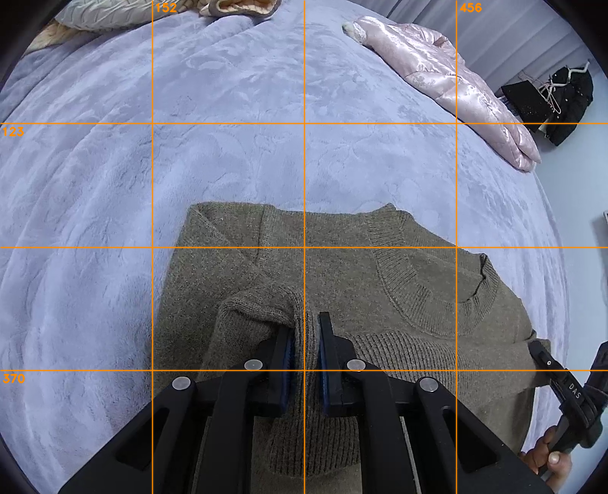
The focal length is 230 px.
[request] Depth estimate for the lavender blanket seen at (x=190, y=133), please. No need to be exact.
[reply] 141mm or so.
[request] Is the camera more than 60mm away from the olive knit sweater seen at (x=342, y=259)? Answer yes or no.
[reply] Yes
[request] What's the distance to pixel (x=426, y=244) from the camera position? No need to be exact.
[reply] Estimated at 180mm.
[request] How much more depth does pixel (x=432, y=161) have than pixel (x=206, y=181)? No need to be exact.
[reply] Something like 87mm.
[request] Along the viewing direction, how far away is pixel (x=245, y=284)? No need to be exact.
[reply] Its depth is about 118mm.
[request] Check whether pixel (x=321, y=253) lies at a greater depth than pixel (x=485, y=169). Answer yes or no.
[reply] No
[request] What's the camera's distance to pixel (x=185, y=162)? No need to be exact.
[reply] That's 135mm.
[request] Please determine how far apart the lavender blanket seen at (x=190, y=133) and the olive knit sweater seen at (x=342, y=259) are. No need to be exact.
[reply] Looks like 144mm.
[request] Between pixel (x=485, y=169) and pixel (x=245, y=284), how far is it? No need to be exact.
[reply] I get 386mm.
